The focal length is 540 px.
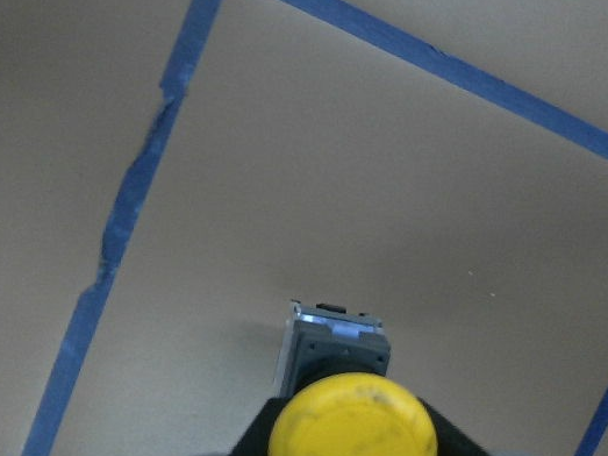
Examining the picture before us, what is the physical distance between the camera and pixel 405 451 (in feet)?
0.391

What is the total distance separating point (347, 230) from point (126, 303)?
0.301 ft

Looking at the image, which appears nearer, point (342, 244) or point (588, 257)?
point (342, 244)

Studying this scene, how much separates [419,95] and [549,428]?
0.167 metres

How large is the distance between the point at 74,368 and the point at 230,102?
0.393 feet

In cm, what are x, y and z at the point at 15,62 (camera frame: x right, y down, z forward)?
(-10.1, -5.8, 18.9)

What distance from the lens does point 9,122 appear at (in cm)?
19.2

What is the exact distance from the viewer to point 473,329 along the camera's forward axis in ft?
0.780

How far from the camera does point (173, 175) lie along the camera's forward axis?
0.205 meters

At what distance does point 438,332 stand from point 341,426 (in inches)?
4.93

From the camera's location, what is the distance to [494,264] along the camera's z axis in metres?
0.234

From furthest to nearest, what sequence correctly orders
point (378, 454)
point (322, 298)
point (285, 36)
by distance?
point (322, 298) → point (285, 36) → point (378, 454)

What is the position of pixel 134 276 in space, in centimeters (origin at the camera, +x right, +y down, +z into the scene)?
(-6.6, 1.9, 20.9)

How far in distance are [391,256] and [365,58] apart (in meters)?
0.080

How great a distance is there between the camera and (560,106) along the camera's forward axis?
226 millimetres

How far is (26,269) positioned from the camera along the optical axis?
0.202 m

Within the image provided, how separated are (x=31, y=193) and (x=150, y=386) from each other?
88 mm

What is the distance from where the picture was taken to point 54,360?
0.688 ft

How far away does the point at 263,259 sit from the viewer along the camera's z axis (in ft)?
0.710

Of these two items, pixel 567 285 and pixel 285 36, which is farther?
pixel 567 285

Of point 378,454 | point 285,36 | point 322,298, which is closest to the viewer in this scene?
point 378,454

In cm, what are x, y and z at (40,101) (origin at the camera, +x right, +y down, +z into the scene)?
(-9.4, -4.5, 19.3)

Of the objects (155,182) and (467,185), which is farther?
(467,185)
